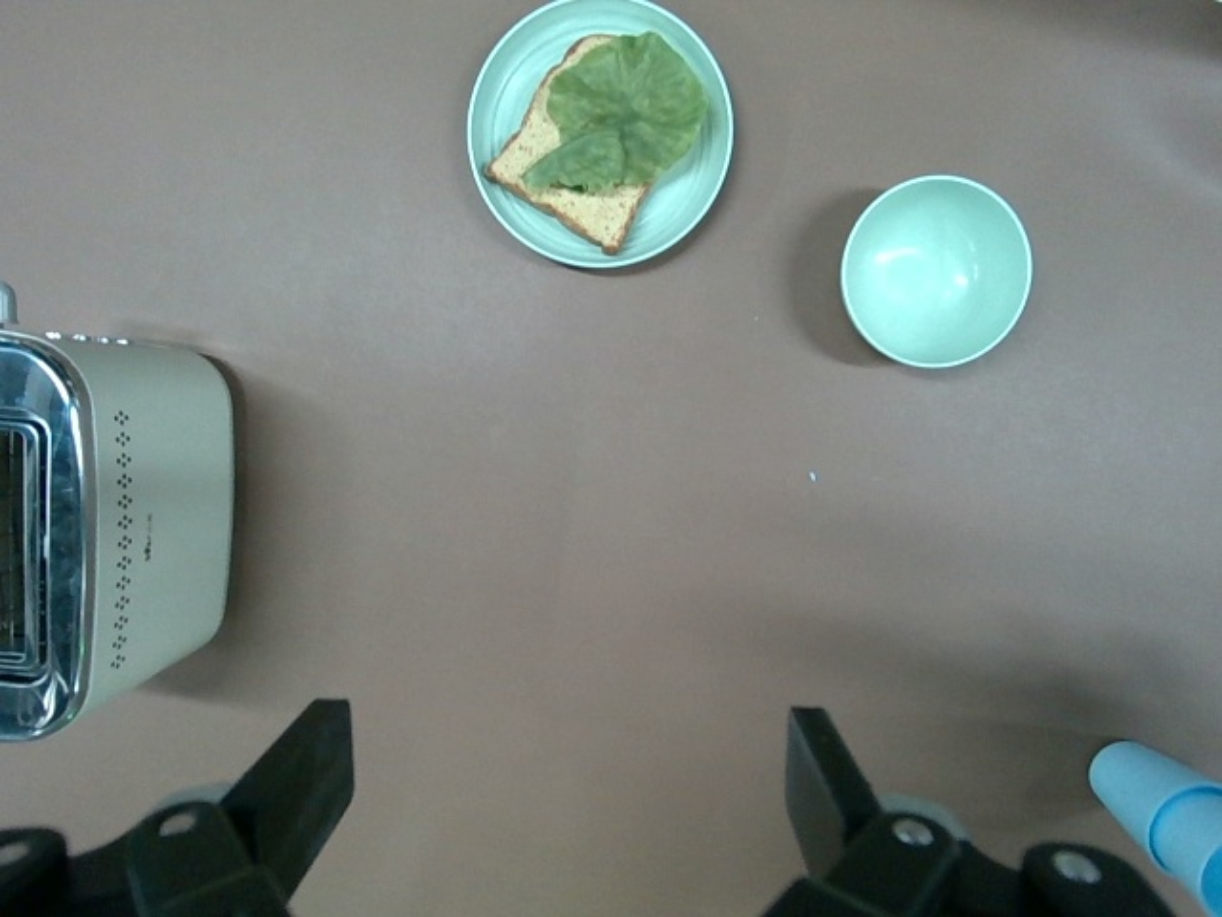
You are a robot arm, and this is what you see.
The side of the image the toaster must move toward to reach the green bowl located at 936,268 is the right.
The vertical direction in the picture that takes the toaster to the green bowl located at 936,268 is up.
